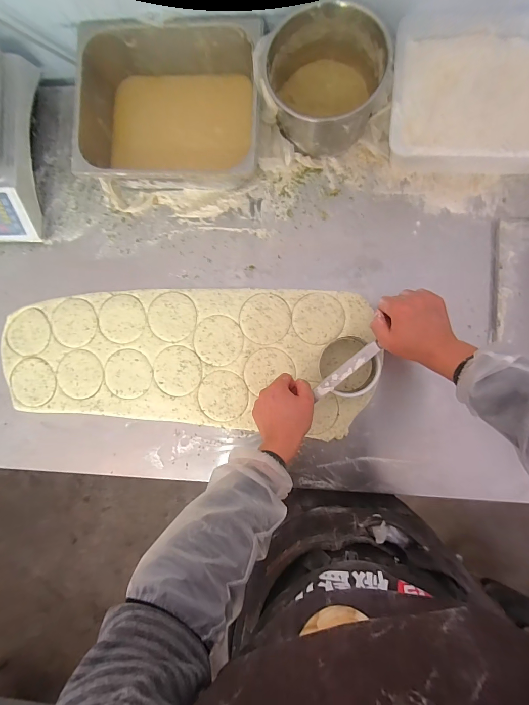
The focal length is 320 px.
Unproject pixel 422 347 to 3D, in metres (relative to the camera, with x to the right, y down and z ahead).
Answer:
(0.231, -0.007, 0.471)

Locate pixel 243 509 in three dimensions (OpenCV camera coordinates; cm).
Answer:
(-2.5, 18.2, 37.5)

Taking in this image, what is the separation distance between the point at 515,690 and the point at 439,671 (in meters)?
0.039

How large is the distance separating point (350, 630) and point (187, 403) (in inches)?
18.23

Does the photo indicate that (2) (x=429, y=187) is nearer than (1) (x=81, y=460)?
Yes

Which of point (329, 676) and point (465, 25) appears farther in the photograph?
point (465, 25)

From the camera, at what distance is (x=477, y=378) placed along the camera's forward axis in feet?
1.298

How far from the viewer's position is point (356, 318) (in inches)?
23.83

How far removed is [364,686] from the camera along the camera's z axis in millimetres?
185

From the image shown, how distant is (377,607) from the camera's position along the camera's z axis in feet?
0.979

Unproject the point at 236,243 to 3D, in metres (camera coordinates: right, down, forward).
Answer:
(-0.054, -0.216, 0.637)

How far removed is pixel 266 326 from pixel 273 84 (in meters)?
0.429

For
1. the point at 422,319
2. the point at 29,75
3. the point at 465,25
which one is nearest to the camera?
the point at 422,319

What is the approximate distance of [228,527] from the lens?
1.201 feet

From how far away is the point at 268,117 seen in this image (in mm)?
553

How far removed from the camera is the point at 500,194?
596 millimetres

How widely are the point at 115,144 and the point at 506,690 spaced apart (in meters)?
0.869

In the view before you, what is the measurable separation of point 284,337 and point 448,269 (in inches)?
13.01

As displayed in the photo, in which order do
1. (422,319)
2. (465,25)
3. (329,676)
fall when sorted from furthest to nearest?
(465,25) > (422,319) > (329,676)

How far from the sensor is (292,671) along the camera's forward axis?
216 millimetres

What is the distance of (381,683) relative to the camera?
188mm

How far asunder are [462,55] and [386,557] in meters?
0.813

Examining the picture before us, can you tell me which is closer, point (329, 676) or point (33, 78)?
point (329, 676)
